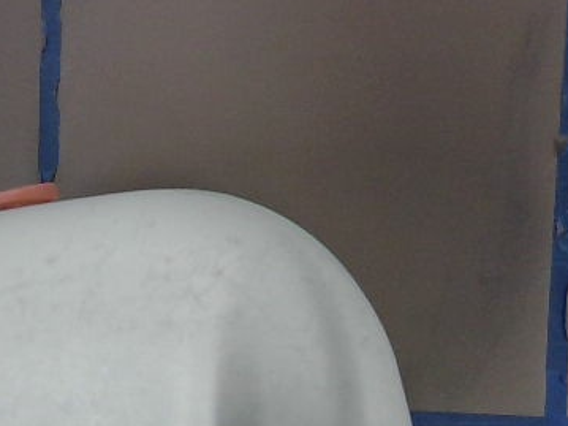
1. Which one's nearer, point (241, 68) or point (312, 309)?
point (312, 309)
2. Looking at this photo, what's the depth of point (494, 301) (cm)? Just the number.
35.1
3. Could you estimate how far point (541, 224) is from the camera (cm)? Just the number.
35.1
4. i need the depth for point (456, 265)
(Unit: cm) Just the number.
35.1
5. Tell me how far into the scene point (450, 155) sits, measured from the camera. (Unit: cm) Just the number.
35.0
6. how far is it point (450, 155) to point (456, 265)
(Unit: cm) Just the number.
5.1
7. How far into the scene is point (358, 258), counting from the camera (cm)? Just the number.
35.1
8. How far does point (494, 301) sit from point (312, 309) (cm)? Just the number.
20.5
